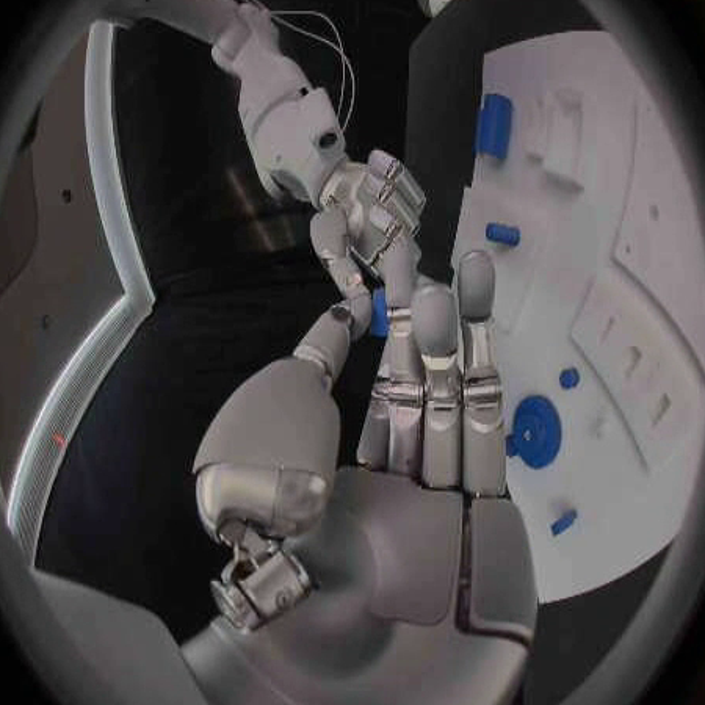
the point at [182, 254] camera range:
42.4 in
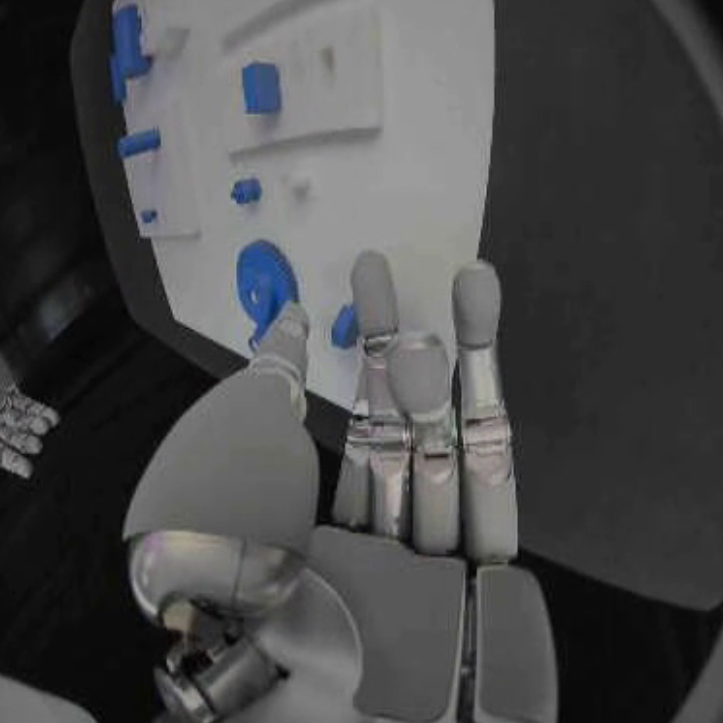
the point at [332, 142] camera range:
4.8 in
